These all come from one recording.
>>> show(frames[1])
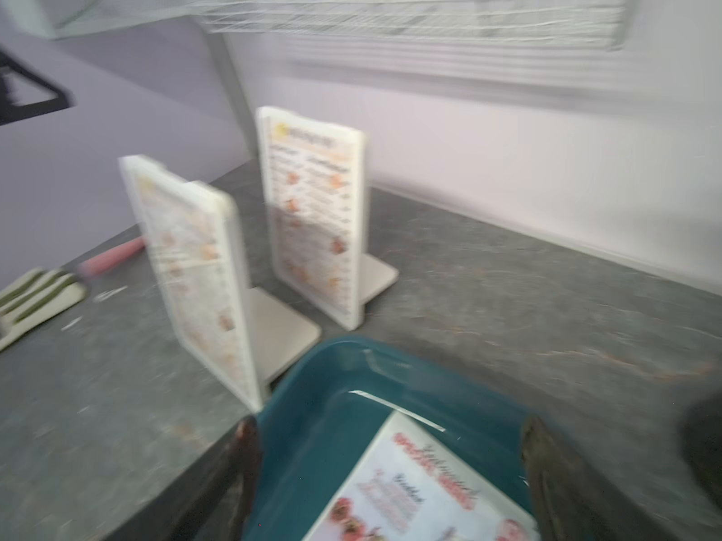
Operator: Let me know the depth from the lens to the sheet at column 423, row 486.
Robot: 0.260 m
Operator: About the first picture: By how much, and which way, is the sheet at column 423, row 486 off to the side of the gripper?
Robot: 0.028 m right
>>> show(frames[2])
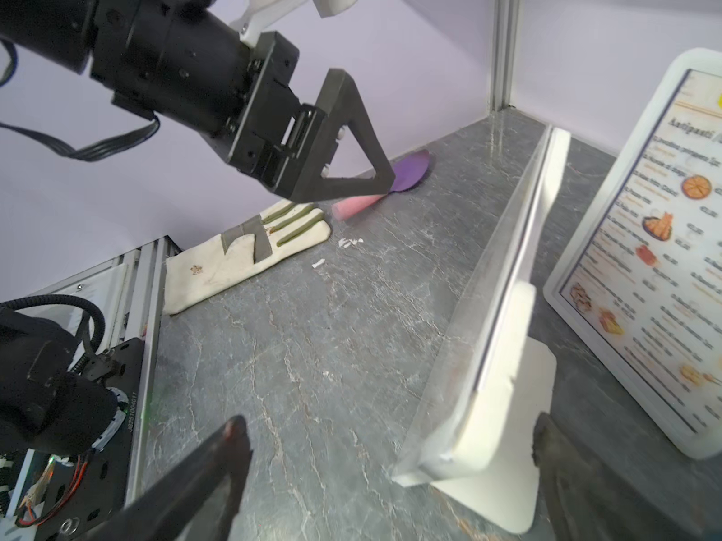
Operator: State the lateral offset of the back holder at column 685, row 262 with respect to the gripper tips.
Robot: 0.204 m right
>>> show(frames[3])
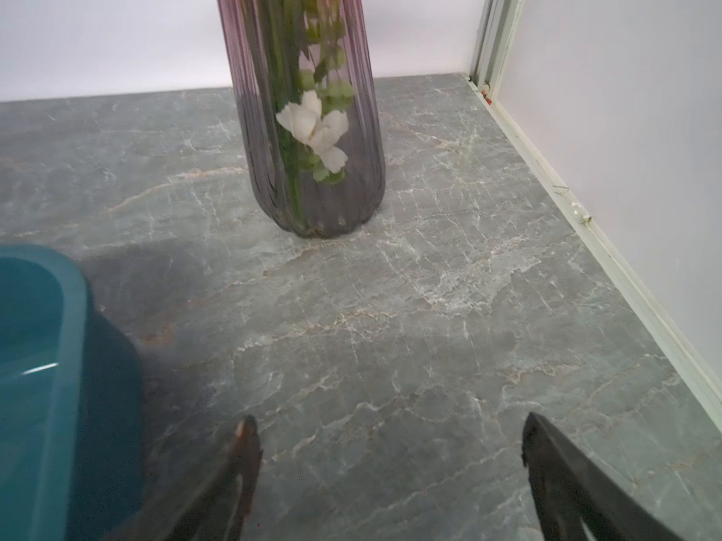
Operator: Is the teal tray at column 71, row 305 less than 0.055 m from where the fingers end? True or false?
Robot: false
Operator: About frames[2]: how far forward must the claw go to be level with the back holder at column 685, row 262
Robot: 0.127 m
